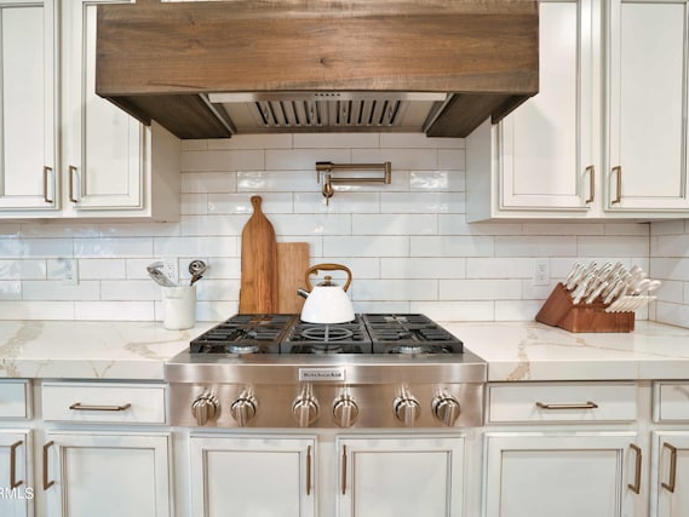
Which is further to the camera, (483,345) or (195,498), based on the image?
(483,345)

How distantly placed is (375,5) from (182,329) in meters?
1.30

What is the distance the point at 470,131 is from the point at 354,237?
0.66 meters

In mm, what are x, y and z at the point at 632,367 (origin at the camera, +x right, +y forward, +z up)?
(808, 1040, -306)

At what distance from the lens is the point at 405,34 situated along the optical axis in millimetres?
1030

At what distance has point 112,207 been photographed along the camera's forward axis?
1.30 metres

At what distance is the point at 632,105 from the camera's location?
1.34m

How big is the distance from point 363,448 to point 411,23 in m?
1.21

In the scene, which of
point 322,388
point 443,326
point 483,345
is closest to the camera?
point 322,388

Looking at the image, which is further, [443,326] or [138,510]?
[443,326]

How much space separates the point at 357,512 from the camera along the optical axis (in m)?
1.03

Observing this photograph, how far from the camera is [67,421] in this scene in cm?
102

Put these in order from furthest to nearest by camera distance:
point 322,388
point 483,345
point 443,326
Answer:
point 443,326
point 483,345
point 322,388

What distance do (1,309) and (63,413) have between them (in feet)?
3.10

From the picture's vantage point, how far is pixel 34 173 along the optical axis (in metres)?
1.30

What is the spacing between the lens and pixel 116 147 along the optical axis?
4.27 ft

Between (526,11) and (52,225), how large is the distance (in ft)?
6.50

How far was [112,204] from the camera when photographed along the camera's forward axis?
51.3 inches

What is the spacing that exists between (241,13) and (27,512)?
158cm

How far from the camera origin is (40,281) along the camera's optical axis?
159 centimetres

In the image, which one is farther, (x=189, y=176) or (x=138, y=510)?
(x=189, y=176)

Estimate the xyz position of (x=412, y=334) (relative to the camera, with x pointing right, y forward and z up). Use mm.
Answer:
(227, 1224, -257)

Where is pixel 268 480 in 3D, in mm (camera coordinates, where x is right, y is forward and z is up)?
(-216, 1016, -626)
